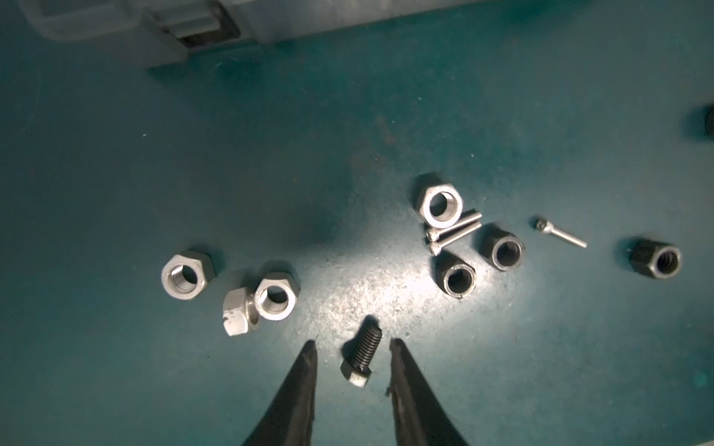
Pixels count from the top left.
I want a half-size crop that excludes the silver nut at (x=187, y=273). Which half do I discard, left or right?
left

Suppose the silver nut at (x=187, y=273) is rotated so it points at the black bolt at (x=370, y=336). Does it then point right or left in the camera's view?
right

